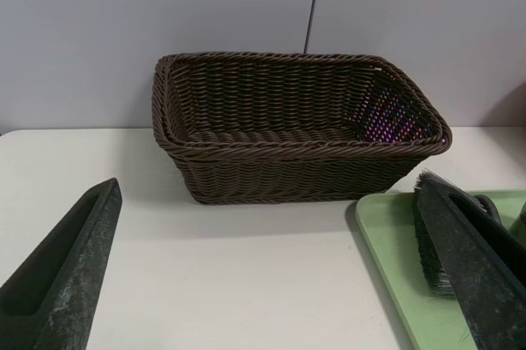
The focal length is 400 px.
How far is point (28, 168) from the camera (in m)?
0.475
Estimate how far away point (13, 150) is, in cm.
50.0
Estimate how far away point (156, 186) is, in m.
0.462
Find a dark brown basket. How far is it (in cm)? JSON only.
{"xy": [285, 127], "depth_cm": 54.9}
